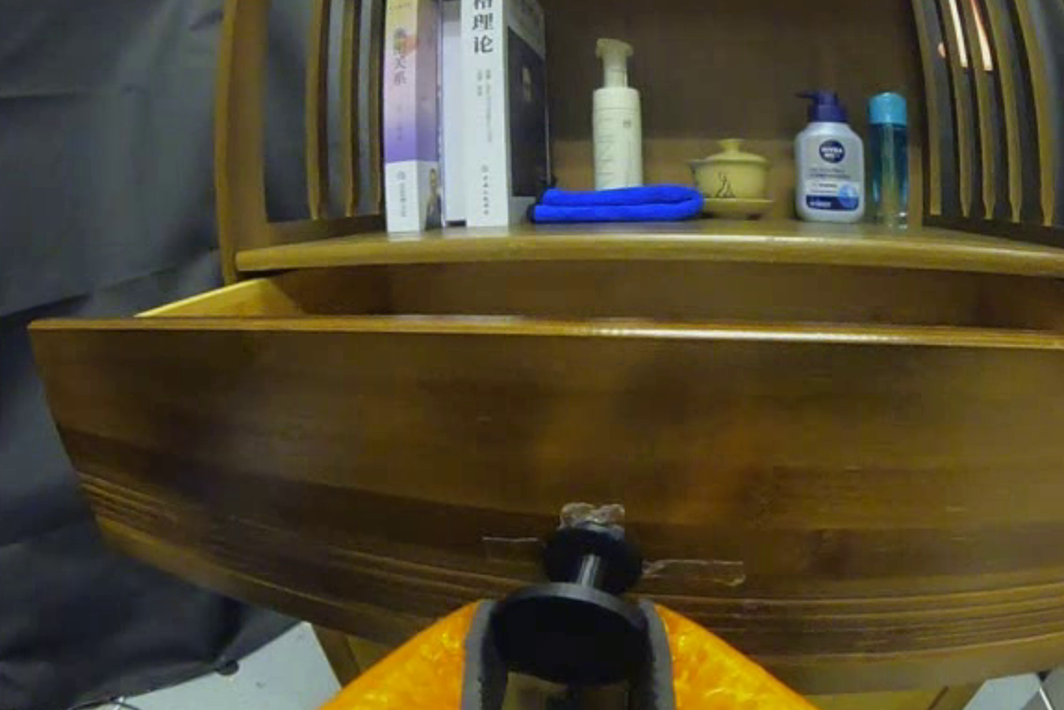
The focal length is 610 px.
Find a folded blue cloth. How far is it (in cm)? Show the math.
Pixel: (618, 206)
Edge pixels: (532, 208), (703, 202)
Span in pixels = √((703 - 532)² + (208 - 202)²) = 171 px
Actual span ≈ 13.8 cm
Distance from the camera = focal length × actual span / span in pixels = 610 × 13.8 / 171 = 49.2 cm
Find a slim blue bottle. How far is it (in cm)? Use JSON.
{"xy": [888, 154], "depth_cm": 47.3}
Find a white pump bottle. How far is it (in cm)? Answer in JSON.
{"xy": [618, 121], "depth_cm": 49.9}
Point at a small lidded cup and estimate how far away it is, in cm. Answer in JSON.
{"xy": [733, 177], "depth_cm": 50.5}
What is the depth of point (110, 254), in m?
0.680
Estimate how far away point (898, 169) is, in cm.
47.5
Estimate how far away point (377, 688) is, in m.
0.099
